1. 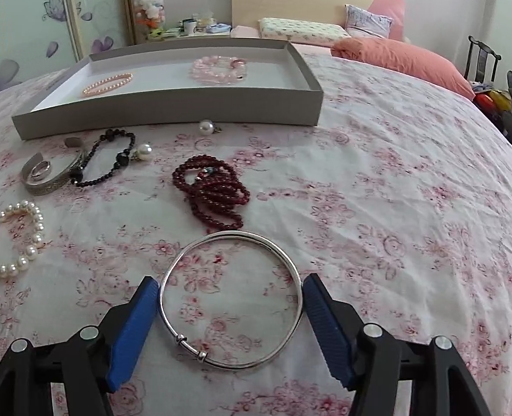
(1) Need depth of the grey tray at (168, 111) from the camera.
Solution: 8.0 inches
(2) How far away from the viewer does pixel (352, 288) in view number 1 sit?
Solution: 4.9 inches
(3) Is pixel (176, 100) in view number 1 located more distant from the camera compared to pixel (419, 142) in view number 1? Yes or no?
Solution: No
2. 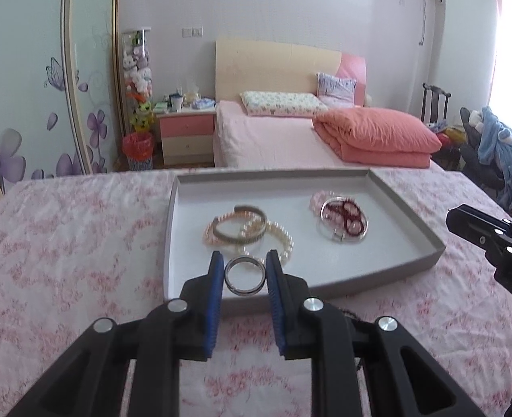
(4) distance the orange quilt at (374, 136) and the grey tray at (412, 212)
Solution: 38.6 inches
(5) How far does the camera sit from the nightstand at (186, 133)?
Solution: 72.7 inches
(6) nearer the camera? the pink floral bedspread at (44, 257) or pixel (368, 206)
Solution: The pink floral bedspread at (44, 257)
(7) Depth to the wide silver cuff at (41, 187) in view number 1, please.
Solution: 6.0 inches
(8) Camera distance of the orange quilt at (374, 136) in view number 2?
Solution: 44.4 inches
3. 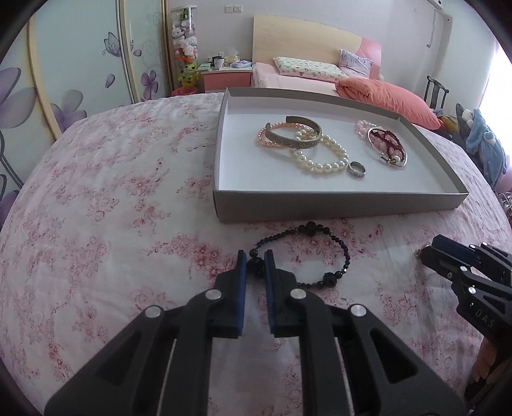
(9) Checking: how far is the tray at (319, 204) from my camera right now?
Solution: 5.2 inches
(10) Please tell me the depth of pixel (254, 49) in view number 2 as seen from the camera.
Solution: 70.9 inches
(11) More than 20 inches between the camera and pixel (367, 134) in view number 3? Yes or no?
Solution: No
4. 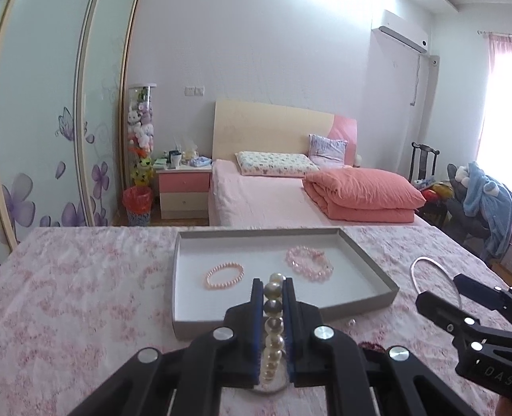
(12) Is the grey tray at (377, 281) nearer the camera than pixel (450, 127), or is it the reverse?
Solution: The grey tray at (377, 281)
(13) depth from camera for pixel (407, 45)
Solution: 82.8 inches
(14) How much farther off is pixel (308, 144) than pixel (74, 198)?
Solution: 44.9 inches
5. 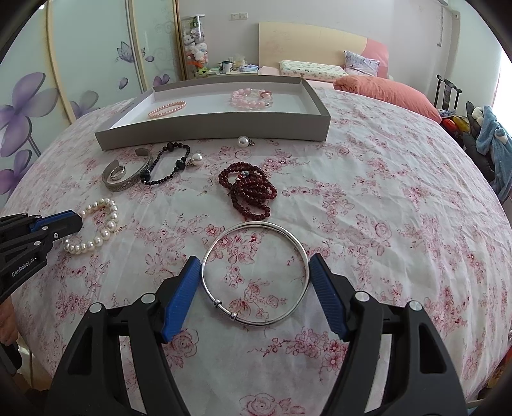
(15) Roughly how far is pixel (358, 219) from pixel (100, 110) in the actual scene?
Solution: 27.9 inches
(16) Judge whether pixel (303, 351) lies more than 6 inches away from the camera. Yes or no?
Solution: No
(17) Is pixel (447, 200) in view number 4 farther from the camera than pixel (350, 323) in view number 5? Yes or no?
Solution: Yes
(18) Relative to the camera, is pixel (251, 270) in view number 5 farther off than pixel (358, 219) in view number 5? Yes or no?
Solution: No
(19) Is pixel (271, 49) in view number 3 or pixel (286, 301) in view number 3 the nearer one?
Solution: Pixel (286, 301) in view number 3
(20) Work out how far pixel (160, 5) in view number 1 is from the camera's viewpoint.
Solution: 59.3 inches
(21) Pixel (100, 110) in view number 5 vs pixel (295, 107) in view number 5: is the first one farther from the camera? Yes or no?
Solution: Yes
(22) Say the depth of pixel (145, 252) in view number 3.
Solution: 5.0 inches
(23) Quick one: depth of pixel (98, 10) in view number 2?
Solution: 42.2 inches
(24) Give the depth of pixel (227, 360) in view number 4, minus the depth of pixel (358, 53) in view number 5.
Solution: -53.5 inches
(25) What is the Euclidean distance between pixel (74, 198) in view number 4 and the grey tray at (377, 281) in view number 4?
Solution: 62.5 inches
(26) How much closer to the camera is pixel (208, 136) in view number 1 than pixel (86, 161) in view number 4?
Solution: 43.9 inches
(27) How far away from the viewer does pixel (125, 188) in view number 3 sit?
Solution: 6.4 inches
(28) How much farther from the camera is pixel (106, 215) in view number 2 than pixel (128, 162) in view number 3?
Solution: 4.6 inches
